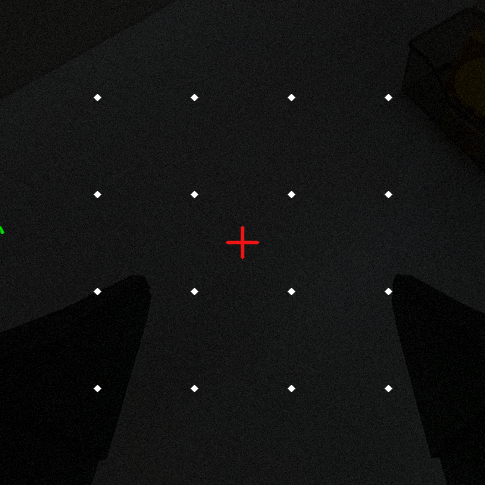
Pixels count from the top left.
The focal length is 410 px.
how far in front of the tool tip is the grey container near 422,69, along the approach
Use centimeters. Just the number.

29.7

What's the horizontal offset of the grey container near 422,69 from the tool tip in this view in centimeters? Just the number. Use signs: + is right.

14.3

